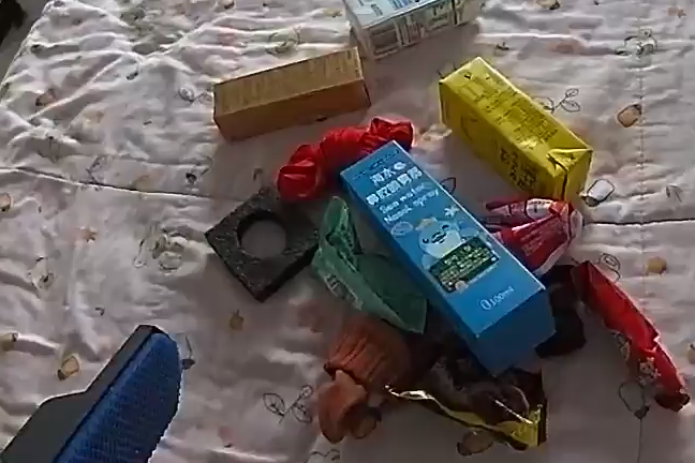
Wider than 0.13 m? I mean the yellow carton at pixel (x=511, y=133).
No
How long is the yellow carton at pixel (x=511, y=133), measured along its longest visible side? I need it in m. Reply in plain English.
My estimate is 0.127 m.
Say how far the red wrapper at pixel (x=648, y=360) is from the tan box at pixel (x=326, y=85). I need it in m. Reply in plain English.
My estimate is 0.312 m.
